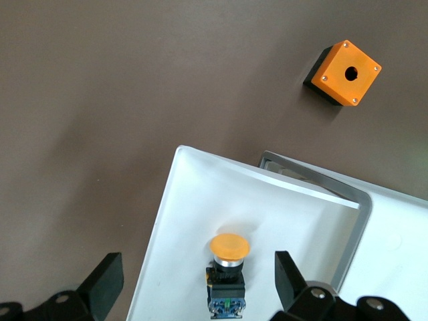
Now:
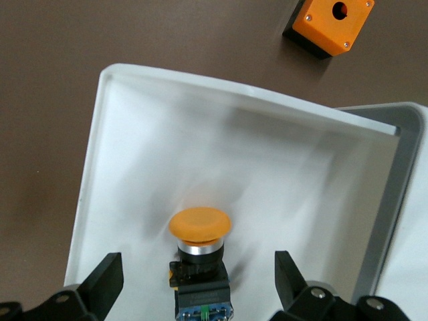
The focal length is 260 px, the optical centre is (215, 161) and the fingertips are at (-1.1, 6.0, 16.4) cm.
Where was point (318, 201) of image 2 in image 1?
[310, 235]
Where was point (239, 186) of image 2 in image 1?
[257, 223]
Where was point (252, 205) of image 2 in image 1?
[264, 235]
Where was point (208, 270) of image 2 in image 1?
[232, 276]
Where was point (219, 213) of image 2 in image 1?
[242, 241]
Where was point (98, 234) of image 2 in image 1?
[163, 245]
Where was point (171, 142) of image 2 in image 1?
[215, 191]
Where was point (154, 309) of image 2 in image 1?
[192, 296]
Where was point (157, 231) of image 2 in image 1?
[200, 246]
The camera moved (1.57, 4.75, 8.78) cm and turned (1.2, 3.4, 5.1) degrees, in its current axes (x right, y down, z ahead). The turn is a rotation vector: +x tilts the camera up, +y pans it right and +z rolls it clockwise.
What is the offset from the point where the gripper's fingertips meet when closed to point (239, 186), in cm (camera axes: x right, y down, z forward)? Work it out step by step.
In image 1: (257, 223)
Lens distortion: small
With the camera's turn undone = (257, 223) rotated by (-1.2, -3.4, -5.1) degrees = (247, 225)
Parallax in y = 225 - 186 = 39 px
Pixels from centre = 225 - 161 = 64 px
Depth = (focal length * move down - pixels from centre * move ahead) / parallax = (260 * 4.75 - 64 * 8.78) / 39 = (1235 - 561.92) / 39 = 673.08 / 39 = 17.3 cm
Right of the camera = (x - centre x) * depth / focal length = (239 - 215) * 17.3 / 260 = 1.6 cm
Down from the camera = (y - centre y) * depth / focal length = (186 - 161) * 17.3 / 260 = 1.7 cm
From the fingertips = (right, down, depth) - fingertips = (1.6, 1.7, 17.3) - (-1.1, 6.0, 16.4) = (2.7, -4.3, 0.9) cm
If I closed now, would that point be between the fingertips? no
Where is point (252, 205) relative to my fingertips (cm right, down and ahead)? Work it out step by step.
In image 1: (264, 235)
Lens distortion: small
With the camera's turn undone = (264, 235) rotated by (-1.2, -3.4, -5.1) degrees = (255, 236)
Parallax in y = 236 - 205 = 31 px
Pixels from centre = 236 - 161 = 75 px
Depth = (focal length * move down - pixels from centre * move ahead) / parallax = (260 * 4.75 - 75 * 8.78) / 31 = (1235 - 658.5) / 31 = 576.5 / 31 = 18.6 cm
Right of the camera = (x - centre x) * depth / focal length = (252 - 215) * 18.6 / 260 = 2.6 cm
Down from the camera = (y - centre y) * depth / focal length = (205 - 161) * 18.6 / 260 = 3.1 cm
From the fingertips = (right, down, depth) - fingertips = (2.6, 3.1, 18.6) - (-1.1, 6.0, 16.4) = (3.7, -2.9, 2.2) cm
If I closed now, would that point be between the fingertips? no
